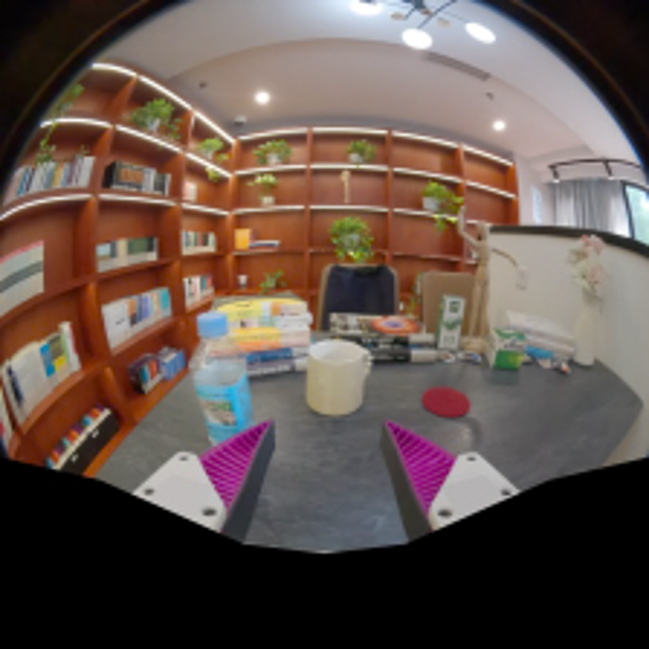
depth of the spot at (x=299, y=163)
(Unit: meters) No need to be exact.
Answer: 2.1 metres.
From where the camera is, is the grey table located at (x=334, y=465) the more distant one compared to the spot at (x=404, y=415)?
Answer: No.
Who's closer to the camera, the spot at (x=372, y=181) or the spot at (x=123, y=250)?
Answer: The spot at (x=123, y=250).
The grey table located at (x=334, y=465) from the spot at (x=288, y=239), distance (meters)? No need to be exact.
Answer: 2.5 metres.
